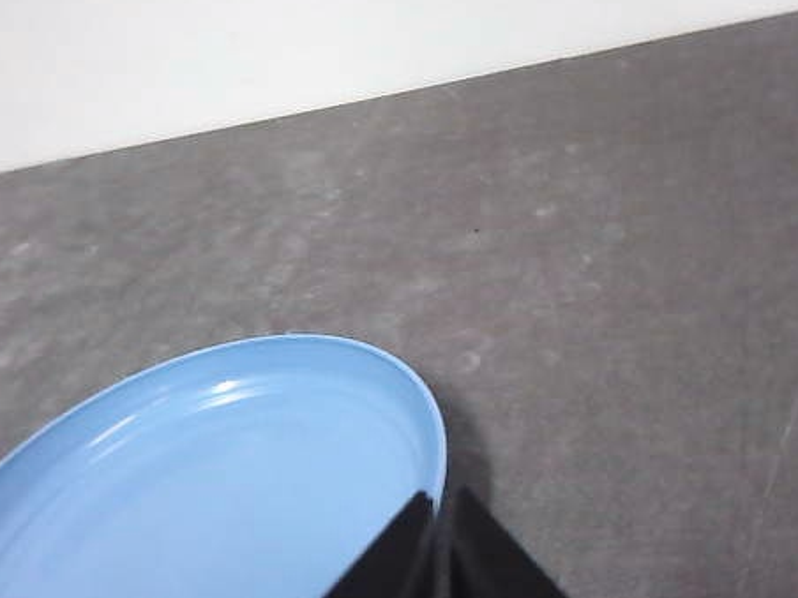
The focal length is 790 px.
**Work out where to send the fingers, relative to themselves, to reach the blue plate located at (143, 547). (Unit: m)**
left by 0.112 m; down by 0.117 m; forward by 0.149 m

